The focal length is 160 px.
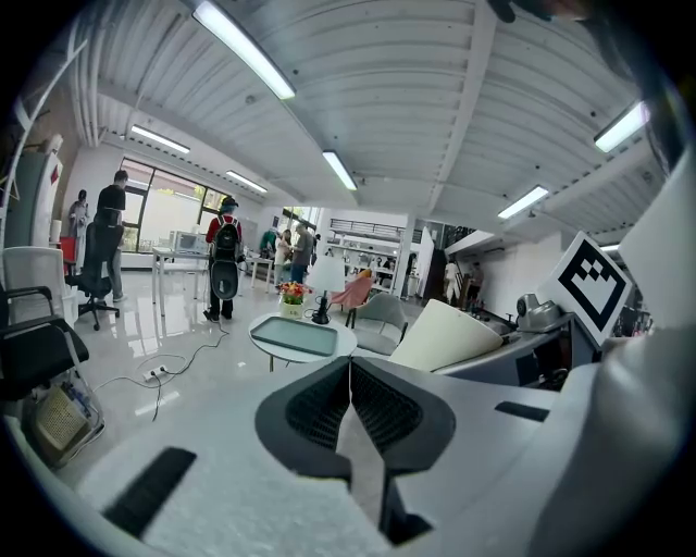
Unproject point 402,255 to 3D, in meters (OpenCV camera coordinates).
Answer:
(1.380, -0.568, 3.967)

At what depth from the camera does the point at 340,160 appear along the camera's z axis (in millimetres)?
2200

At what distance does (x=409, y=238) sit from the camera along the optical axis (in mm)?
3954

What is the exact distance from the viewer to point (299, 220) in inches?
205.36

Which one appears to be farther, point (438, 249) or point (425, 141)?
point (438, 249)

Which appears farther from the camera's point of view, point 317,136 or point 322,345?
point 317,136

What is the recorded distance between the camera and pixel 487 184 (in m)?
2.130

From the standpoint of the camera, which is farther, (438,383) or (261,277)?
(261,277)

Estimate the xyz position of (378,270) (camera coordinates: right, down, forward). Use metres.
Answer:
(0.748, -0.178, 3.868)

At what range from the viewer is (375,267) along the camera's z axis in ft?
13.111

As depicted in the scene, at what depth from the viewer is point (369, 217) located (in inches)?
188.83

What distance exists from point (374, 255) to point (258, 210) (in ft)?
13.583

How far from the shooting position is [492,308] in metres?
4.475

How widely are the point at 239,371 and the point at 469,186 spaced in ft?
13.664

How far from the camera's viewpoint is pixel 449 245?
5.622 meters

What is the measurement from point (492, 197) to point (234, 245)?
13.719 ft

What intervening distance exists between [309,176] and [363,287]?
9.207ft
